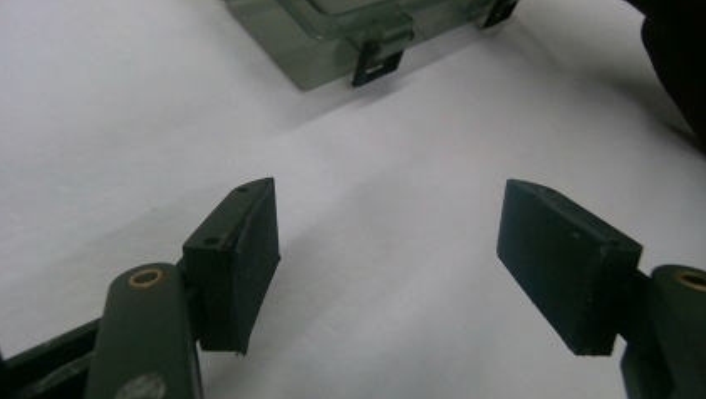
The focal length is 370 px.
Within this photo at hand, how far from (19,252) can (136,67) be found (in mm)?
81

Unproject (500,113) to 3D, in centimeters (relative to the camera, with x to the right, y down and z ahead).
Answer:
(8.3, -4.9, 20.5)

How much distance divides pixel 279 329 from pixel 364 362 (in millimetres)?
31

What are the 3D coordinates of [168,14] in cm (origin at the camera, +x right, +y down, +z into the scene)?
(-8.4, -8.4, 16.4)

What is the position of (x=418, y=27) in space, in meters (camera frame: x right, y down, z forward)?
(0.034, -0.088, 0.187)

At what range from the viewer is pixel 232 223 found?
0.244 ft

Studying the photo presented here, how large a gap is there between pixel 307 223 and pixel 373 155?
0.05m

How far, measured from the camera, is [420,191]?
6.34 inches

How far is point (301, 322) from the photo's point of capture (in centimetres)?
12.0

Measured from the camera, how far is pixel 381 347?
0.12 metres

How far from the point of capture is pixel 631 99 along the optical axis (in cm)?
25.8

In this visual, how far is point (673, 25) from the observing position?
222 millimetres

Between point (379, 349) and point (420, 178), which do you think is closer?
point (379, 349)

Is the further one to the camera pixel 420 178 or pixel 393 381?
pixel 420 178

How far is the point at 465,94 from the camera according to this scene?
202mm

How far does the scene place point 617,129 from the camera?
23.5 cm

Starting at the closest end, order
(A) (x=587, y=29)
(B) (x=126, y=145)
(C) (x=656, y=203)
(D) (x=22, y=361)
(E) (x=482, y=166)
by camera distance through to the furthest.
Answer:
1. (D) (x=22, y=361)
2. (B) (x=126, y=145)
3. (E) (x=482, y=166)
4. (C) (x=656, y=203)
5. (A) (x=587, y=29)

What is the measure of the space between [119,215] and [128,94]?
52 mm

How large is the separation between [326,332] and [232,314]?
0.06 meters

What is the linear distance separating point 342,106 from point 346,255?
7.3cm

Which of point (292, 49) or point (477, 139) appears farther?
point (477, 139)

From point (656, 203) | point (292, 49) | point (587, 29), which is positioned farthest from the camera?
point (587, 29)

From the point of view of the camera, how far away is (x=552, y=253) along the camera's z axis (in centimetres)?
6.9
